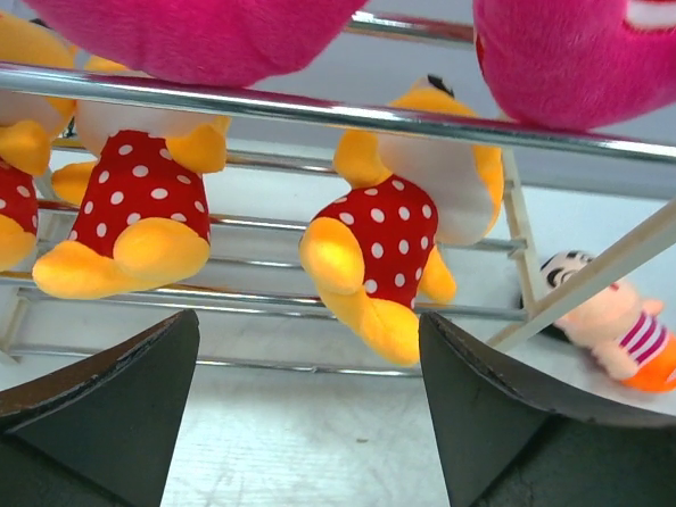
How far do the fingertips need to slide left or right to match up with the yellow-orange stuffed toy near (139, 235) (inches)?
Something like 3.4 inches left.
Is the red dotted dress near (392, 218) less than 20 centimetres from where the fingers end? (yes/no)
yes
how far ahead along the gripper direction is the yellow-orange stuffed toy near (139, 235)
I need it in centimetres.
That'd be 6.8 centimetres.
